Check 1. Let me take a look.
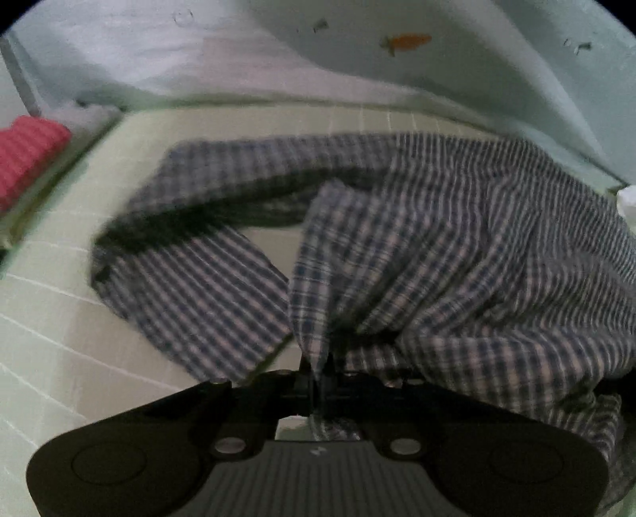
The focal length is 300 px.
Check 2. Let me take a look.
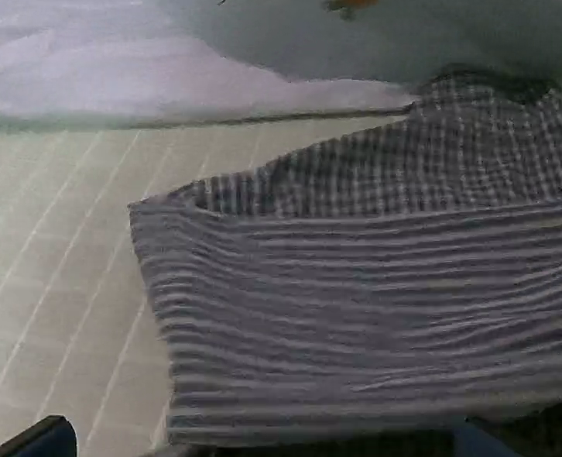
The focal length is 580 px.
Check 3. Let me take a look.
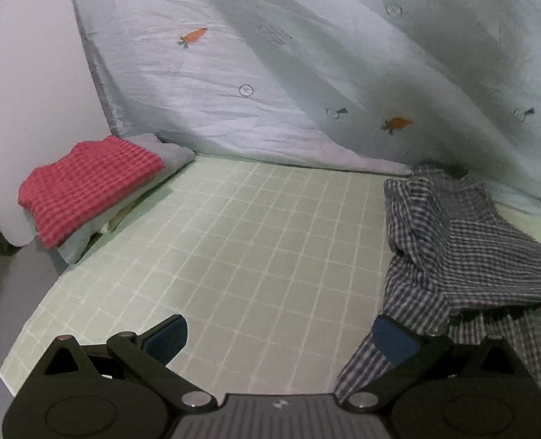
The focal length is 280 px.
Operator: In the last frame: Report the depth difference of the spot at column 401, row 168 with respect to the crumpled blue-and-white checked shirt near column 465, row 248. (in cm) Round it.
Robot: about 21 cm
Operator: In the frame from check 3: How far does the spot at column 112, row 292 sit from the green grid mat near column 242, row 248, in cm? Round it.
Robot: about 20 cm
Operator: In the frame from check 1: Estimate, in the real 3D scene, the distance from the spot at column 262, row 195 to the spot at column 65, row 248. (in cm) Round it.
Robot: about 19 cm
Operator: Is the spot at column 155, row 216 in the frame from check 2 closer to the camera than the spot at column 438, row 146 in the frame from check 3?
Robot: yes
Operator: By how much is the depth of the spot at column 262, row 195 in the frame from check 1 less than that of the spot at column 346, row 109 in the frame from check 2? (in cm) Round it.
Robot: 28 cm
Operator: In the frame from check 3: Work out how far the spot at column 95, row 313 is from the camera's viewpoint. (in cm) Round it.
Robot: about 32 cm
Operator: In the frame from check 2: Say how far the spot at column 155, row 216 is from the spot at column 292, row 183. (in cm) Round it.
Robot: about 10 cm
